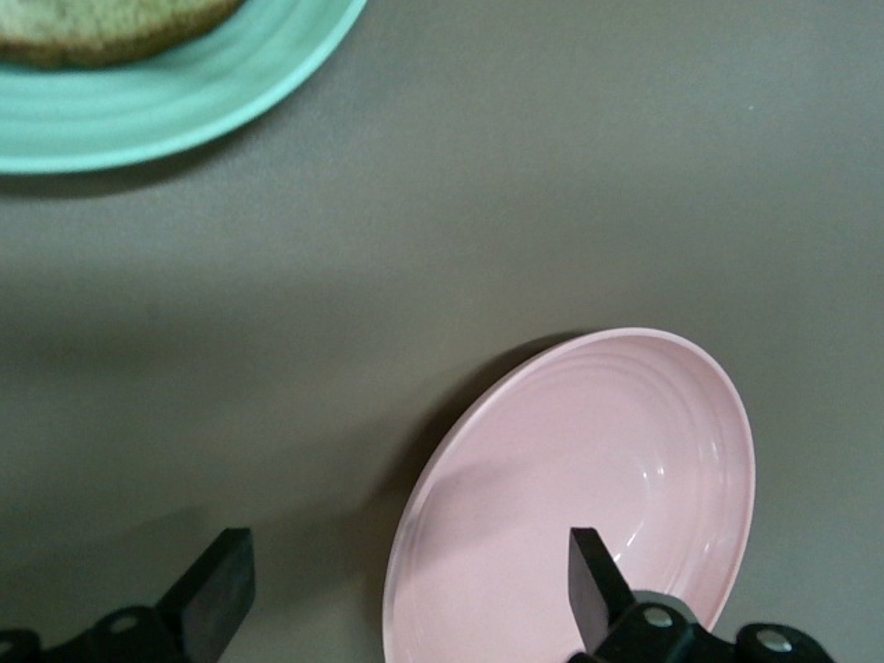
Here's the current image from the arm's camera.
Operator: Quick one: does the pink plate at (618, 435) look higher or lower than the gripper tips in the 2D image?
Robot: higher
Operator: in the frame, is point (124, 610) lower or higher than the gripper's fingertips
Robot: lower
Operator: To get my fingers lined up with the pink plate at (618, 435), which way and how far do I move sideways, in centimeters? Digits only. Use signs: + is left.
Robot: -9.0
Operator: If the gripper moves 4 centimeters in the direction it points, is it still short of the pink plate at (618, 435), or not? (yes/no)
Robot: yes
